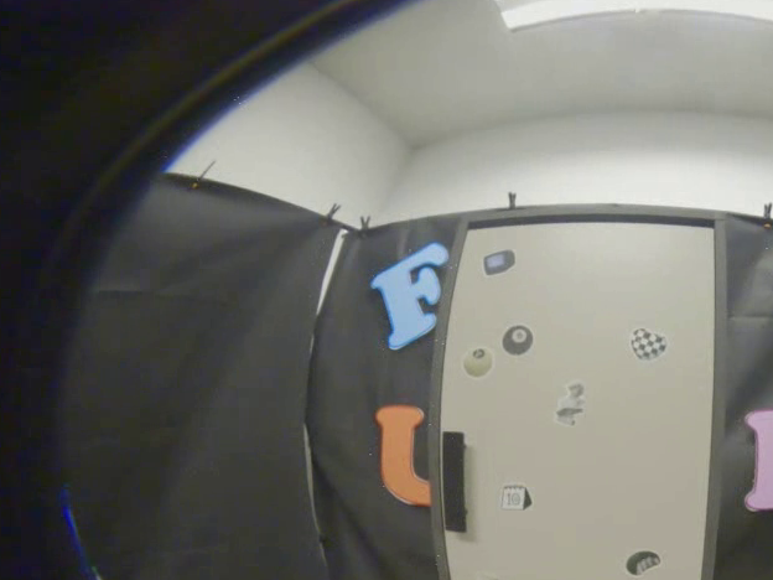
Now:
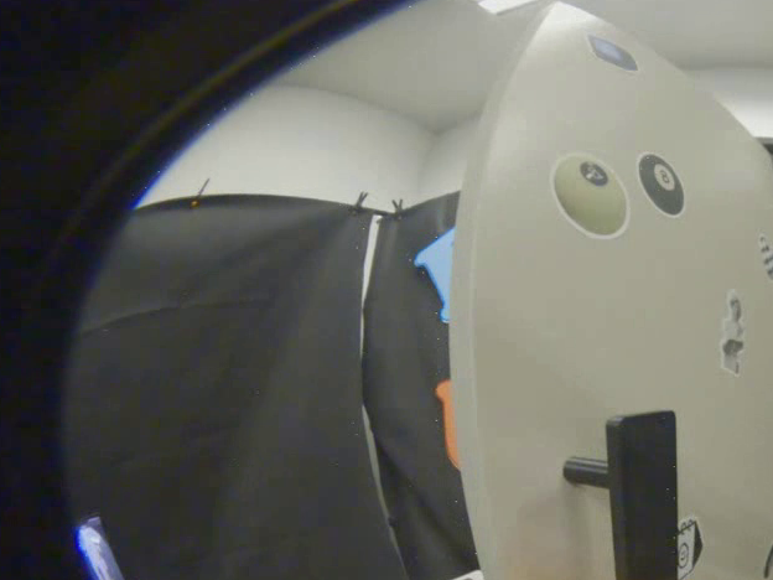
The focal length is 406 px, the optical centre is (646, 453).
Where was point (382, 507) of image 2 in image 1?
[325, 521]
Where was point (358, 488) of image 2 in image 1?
[306, 500]
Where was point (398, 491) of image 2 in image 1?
[341, 507]
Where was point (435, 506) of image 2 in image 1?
[374, 524]
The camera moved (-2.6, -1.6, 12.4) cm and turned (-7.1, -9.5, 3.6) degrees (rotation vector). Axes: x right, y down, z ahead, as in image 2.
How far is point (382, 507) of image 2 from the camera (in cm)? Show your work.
Same point in image 1: (325, 521)
Lens distortion: too large to triangulate
Depth: about 109.8 cm
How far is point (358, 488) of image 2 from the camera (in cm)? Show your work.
Same point in image 1: (306, 500)
Lens distortion: too large to triangulate
Depth: about 102.0 cm
